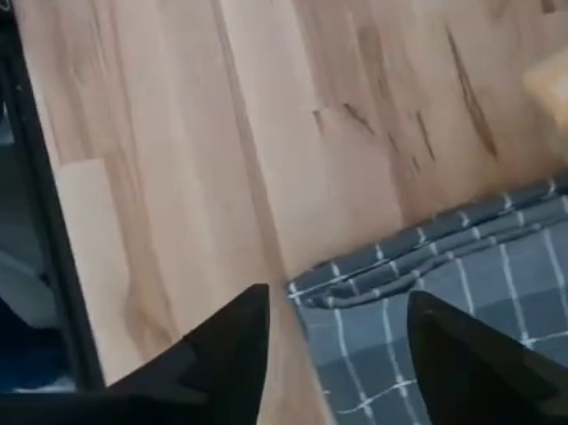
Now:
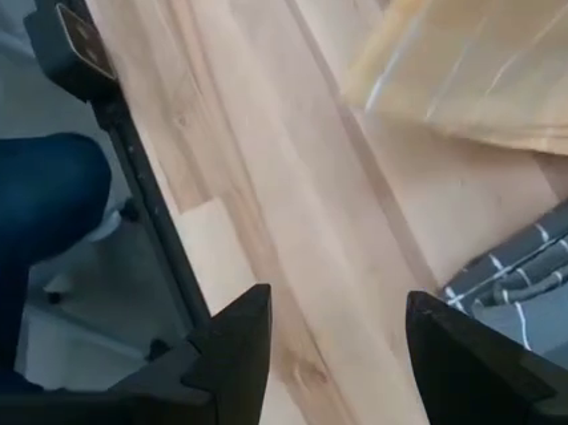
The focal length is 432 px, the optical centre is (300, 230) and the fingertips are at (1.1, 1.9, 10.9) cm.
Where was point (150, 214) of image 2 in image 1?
[29, 155]
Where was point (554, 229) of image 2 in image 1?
[388, 250]
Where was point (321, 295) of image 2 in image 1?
[182, 267]
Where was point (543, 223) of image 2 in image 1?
[381, 244]
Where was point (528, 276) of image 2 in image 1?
[357, 287]
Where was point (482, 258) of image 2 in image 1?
[326, 263]
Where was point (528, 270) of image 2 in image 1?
[358, 282]
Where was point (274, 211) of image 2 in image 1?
[151, 179]
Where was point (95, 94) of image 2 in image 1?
out of view
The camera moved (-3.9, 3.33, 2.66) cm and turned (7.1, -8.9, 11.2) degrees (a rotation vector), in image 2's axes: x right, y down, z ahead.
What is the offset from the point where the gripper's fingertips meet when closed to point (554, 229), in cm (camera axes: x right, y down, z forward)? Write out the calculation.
Same point in image 1: (388, 250)
Lens distortion: small
With the camera's turn undone = (388, 250) rotated by (-7.1, 8.9, -11.2) degrees = (470, 281)
Disparity in x = 470 - 554 = -84 px
Pixels from centre = 470 - 300 = 170 px
Depth = (focal length × move right - pixels from centre × move ahead) / disparity = (432 × (-3.9) - 170 × 2.66) / (-84) = (-1684.8 - 452.2) / (-84) = -2137 / (-84) = 25.4 cm
Right of the camera ≈ 15.1 cm
Down from the camera ≈ -0.1 cm
Offset = (right, down, depth) - fingertips = (15.1, -0.1, 25.4) - (1.1, 1.9, 10.9) = (14.0, -2.0, 14.5) cm
Between the fingers? no
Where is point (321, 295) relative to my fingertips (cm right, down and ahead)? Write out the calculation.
Same point in image 1: (182, 267)
Lens distortion: small
With the camera's turn undone = (182, 267) rotated by (-7.1, 8.9, -11.2) degrees = (264, 335)
Disparity in x = 264 - 321 = -57 px
Pixels from centre = 264 - 300 = -36 px
Depth = (focal length × move right - pixels from centre × move ahead) / disparity = (432 × (-3.9) - (-36) × 2.66) / (-57) = (-1684.8 - (-95.76)) / (-57) = -1589.04 / (-57) = 27.9 cm
Right of the camera = (x - centre x) × depth / focal length = (321 - 300) × 27.9 / 432 = 1.4 cm
Down from the camera = (y - centre y) × depth / focal length = (295 - 230) × 27.9 / 432 = 4.2 cm
Offset = (right, down, depth) - fingertips = (1.4, 4.2, 27.9) - (1.1, 1.9, 10.9) = (0.3, 2.3, 17.0) cm
Between the fingers? no
